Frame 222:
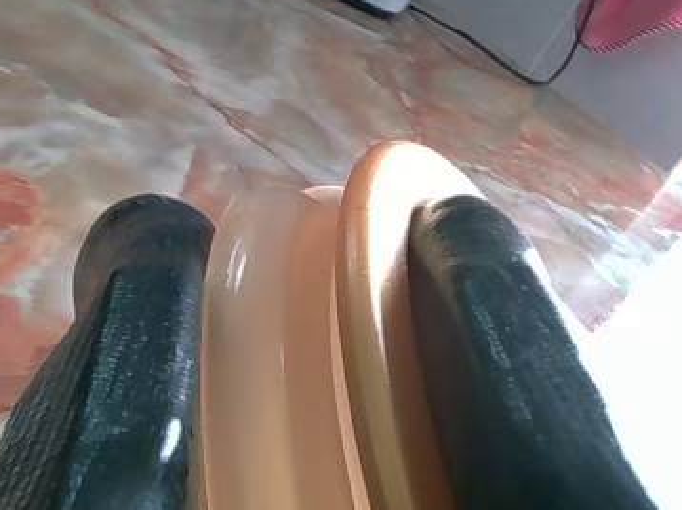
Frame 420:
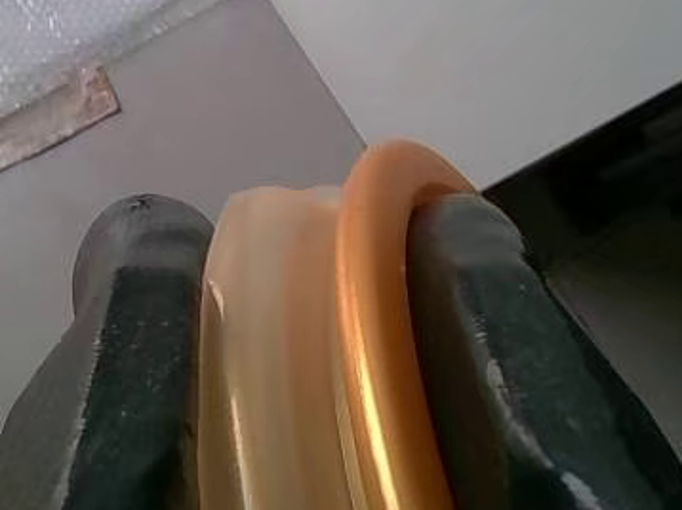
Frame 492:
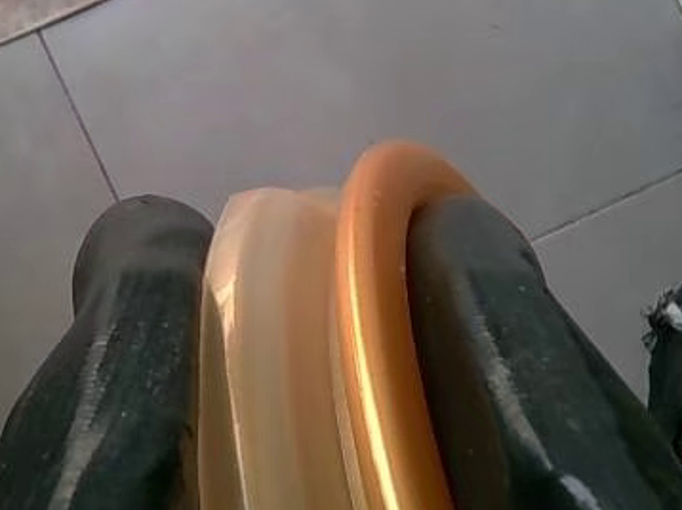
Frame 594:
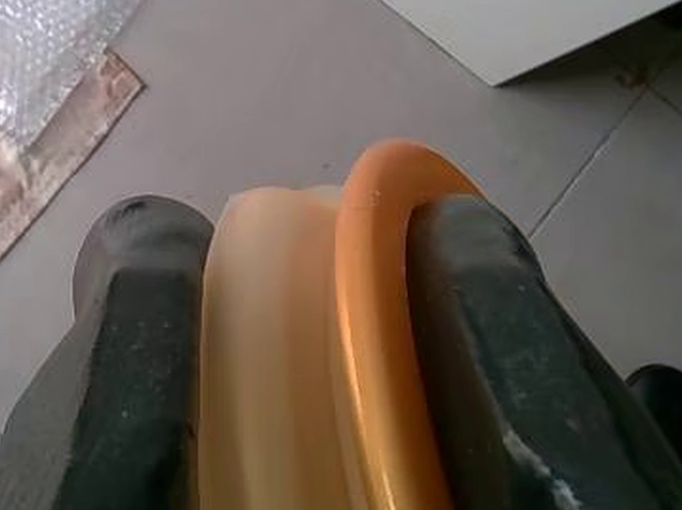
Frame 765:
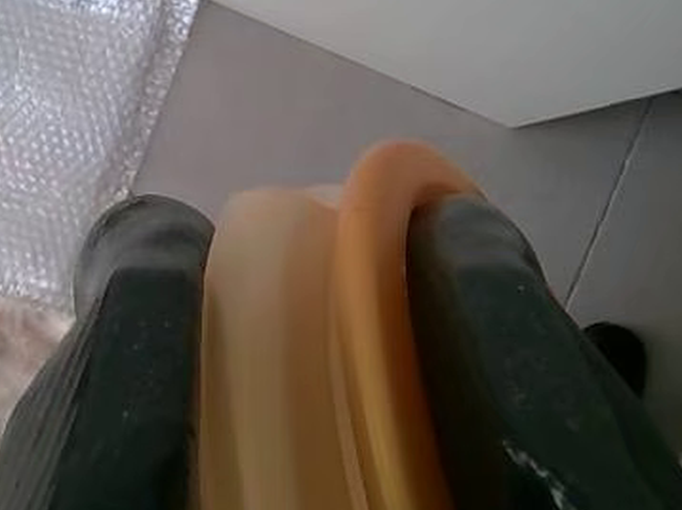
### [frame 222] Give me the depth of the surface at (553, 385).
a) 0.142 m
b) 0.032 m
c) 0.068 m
c)

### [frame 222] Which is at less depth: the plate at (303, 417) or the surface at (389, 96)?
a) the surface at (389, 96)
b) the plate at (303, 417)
b)

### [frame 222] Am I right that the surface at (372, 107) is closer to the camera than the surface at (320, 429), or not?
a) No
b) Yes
a)

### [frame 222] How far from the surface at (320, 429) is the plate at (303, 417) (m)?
0.002 m

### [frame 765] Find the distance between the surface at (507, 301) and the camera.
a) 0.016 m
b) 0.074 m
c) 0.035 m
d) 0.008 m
b)

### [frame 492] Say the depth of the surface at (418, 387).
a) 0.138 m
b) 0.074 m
b)

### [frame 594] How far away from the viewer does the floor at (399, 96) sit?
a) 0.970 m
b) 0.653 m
b)

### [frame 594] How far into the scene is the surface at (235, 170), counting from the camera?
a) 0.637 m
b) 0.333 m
a)

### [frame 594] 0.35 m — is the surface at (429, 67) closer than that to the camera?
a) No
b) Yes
a)

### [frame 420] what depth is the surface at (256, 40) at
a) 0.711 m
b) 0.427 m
a)

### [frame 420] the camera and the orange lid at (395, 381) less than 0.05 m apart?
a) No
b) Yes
a)

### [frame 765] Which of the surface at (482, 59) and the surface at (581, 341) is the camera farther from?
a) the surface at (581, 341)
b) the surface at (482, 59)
b)

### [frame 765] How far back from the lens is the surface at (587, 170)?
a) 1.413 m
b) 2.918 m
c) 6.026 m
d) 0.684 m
d)

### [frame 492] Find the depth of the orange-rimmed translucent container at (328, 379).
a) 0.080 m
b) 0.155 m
a)

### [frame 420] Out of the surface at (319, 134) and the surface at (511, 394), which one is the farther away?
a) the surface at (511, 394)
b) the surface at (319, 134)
b)

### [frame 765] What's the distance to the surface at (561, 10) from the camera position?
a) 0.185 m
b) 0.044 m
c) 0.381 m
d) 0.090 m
c)

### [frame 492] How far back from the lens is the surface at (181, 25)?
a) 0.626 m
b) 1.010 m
a)

